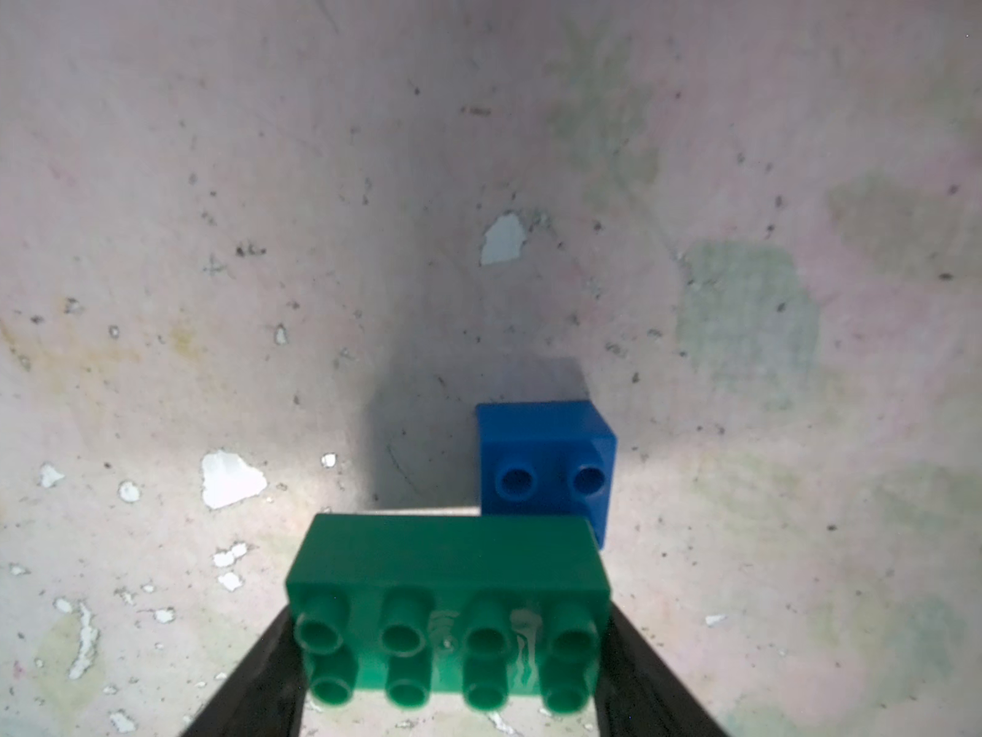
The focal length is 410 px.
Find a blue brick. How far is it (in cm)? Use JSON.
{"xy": [545, 467], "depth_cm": 9.6}
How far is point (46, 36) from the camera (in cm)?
8.6
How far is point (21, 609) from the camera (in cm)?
14.4
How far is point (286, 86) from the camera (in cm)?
8.8
